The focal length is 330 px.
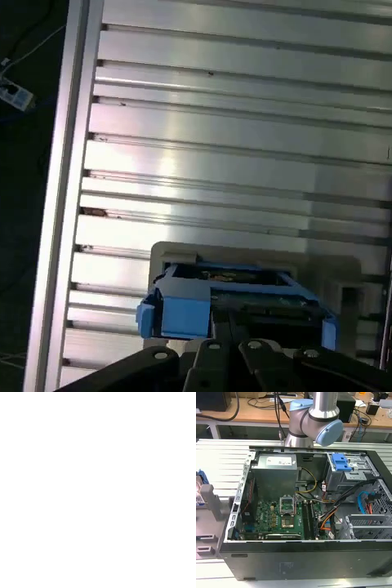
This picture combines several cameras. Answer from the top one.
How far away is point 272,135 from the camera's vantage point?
0.345m

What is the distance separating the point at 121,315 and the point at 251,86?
0.280m

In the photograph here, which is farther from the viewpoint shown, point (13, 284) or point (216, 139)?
point (13, 284)

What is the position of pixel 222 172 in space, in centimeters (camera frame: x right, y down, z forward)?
(2.8, -2.5, 34.5)

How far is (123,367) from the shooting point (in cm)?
9.8

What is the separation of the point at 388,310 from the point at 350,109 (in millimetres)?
214

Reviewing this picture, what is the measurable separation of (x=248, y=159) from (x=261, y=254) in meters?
0.101

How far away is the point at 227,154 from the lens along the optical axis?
34.6 cm

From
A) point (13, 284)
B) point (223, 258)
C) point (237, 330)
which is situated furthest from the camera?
point (13, 284)

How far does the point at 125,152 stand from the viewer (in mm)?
350

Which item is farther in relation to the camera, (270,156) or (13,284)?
(13,284)

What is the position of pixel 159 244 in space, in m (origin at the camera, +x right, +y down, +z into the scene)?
(-0.037, 0.049, 0.337)

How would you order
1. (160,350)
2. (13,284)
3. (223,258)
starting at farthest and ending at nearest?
1. (13,284)
2. (223,258)
3. (160,350)

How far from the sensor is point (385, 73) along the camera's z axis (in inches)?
13.55

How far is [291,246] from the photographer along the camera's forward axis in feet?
1.106

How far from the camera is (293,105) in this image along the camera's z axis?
34.6 cm

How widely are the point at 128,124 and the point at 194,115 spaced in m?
0.072

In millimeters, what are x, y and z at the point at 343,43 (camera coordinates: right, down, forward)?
(162, -167, 347)

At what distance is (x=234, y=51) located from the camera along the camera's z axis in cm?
35.1

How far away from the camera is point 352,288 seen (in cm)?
31.6

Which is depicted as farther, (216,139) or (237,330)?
(216,139)

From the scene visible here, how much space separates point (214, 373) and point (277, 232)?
0.856 ft

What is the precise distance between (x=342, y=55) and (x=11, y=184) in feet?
3.906
